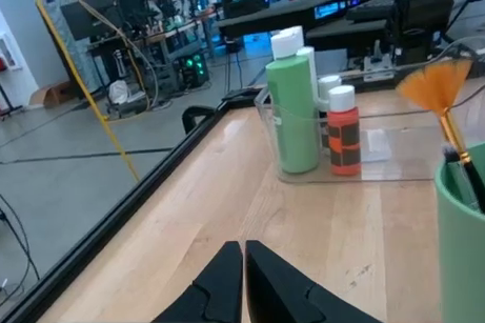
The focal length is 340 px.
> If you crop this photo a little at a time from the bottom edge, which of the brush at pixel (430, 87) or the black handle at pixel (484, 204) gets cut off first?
the black handle
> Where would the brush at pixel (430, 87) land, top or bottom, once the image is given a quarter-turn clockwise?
bottom
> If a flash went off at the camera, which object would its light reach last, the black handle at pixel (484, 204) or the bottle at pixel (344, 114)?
the bottle
